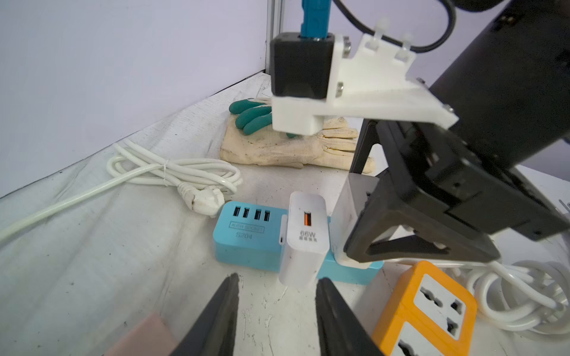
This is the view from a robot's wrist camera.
Input: Before grasping the orange power strip near (428, 307), should you move the gripper right?
[a] No [b] Yes
Output: b
Input: Am I, at my fingertips, closer than 14 cm to the work glove near (278, 147)?
[a] No [b] Yes
Output: a
Input: I'm the arm. In my wrist camera, how far is the orange power strip near (428, 307) above or below where I'm pointing?
[a] down 7.6 cm [b] up 7.6 cm
Output: a
Input: Determine if the end effector, advanced 9 cm along its pointing direction, would still be short of the orange power strip near (428, 307).
[a] Yes [b] No
Output: b
